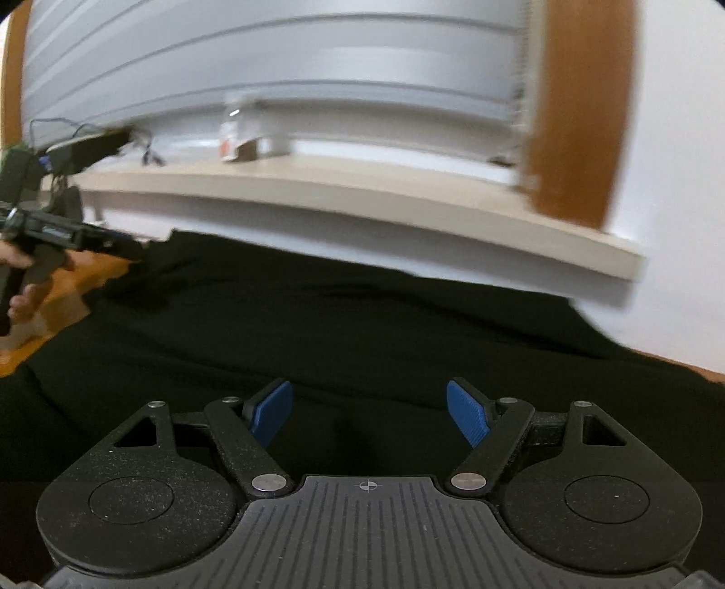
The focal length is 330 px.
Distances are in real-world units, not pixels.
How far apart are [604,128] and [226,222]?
0.39 metres

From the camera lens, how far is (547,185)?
0.782 ft

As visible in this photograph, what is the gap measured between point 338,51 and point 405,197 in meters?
0.19

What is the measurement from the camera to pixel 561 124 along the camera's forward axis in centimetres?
20.6

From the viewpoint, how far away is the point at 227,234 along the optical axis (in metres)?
0.38

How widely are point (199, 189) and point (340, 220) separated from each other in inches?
5.89

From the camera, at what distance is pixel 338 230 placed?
32.9 centimetres

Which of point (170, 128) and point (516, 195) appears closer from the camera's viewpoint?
point (516, 195)

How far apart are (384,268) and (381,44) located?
0.22 meters

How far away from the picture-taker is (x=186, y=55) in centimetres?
33.6

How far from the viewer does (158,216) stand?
40.3 cm

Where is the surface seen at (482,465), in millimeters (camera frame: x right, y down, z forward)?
(23, 34, 62)

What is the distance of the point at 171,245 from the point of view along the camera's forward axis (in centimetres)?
33.4

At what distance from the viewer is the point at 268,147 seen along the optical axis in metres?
0.38

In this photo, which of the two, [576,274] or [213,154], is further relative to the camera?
[213,154]

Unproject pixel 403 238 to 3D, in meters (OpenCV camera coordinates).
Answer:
(0.033, -0.056, 0.310)

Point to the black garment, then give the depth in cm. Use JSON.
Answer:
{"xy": [345, 326], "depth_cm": 25.9}

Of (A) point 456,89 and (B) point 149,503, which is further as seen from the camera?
(A) point 456,89
